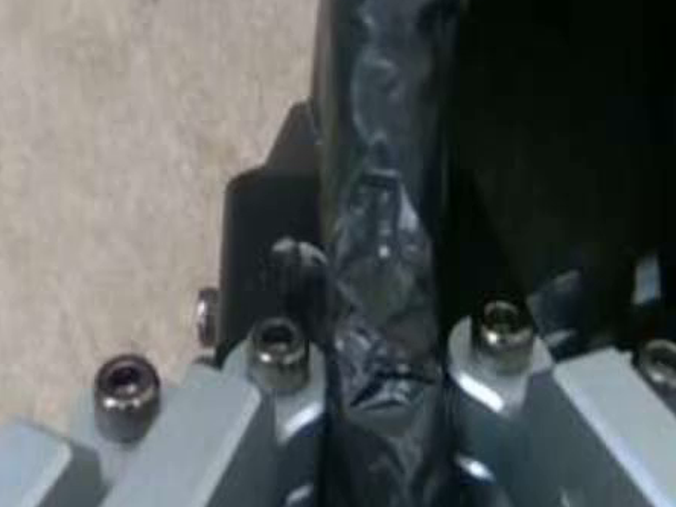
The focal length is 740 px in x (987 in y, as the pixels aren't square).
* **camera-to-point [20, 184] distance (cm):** 32
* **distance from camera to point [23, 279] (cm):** 32
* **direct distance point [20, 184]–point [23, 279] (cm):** 3
